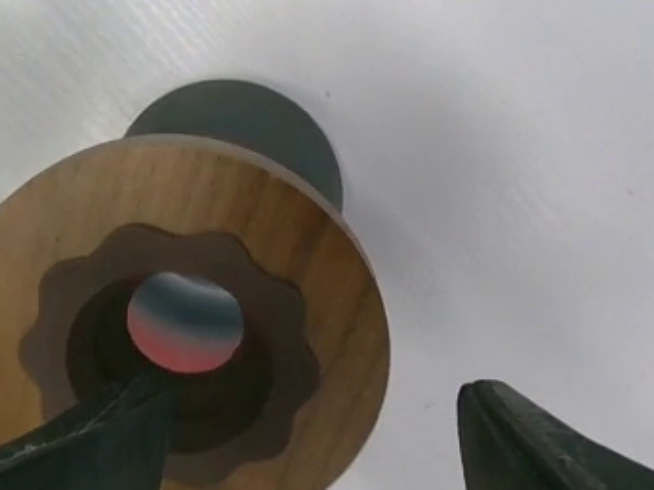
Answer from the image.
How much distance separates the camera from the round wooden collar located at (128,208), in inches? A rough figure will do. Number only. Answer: 6
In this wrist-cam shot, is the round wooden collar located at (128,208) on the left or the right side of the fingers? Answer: left
